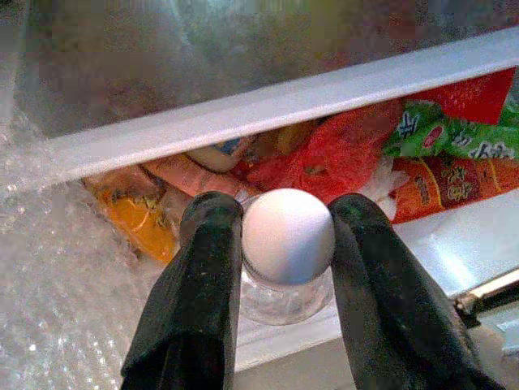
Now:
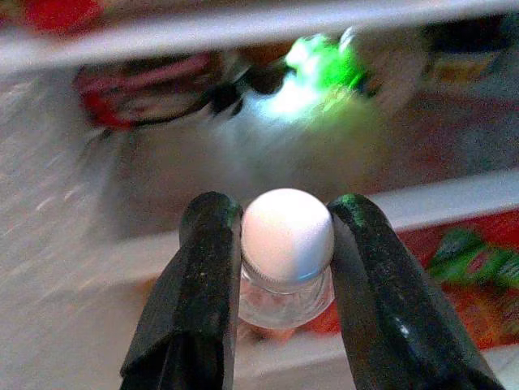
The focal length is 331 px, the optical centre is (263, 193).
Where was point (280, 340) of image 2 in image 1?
hidden
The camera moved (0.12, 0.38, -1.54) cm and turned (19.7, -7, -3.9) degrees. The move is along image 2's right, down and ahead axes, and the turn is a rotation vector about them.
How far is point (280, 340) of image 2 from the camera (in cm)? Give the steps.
Match in image 1: hidden, so can't triangulate
Depth ~ 38.2 cm
